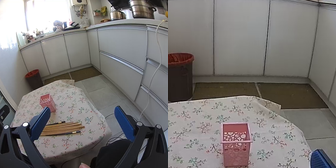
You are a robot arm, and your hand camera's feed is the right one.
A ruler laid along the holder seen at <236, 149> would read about 5 inches.
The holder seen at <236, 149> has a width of 3 inches.
